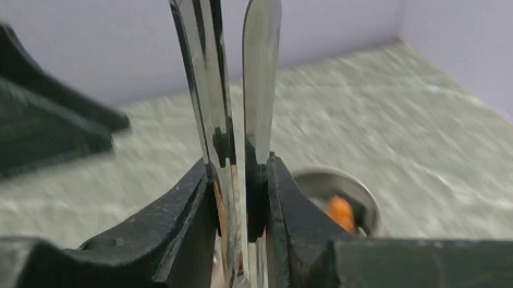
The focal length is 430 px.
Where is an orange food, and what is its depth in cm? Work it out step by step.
Pixel: (339, 210)
Edge pixels: (329, 202), (354, 222)
Apparent size = sqrt((354 - 329)**2 + (222 - 202)**2) = 32 px
Physical size ~ 2.9 cm
Depth = focal length * physical size / apparent size = 430 * 2.9 / 32 = 39.0 cm
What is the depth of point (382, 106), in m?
0.62
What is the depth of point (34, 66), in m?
0.31
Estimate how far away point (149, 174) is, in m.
0.52
